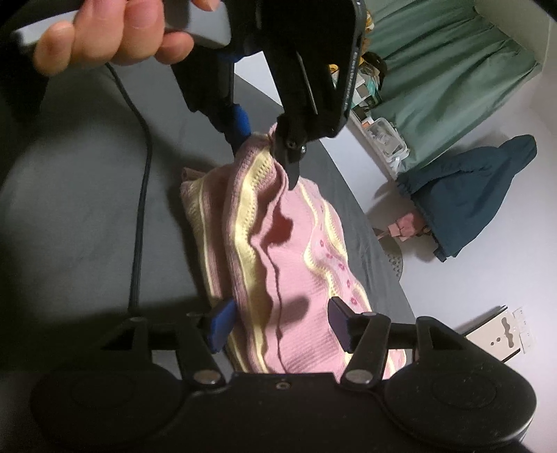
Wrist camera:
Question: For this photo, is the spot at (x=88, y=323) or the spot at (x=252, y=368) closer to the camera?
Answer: The spot at (x=88, y=323)

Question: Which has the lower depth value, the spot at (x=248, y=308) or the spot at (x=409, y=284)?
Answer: The spot at (x=248, y=308)

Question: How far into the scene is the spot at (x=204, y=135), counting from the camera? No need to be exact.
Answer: 30 cm

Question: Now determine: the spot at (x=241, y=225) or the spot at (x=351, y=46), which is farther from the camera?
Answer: The spot at (x=241, y=225)

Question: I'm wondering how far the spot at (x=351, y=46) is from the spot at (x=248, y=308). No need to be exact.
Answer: 16 cm

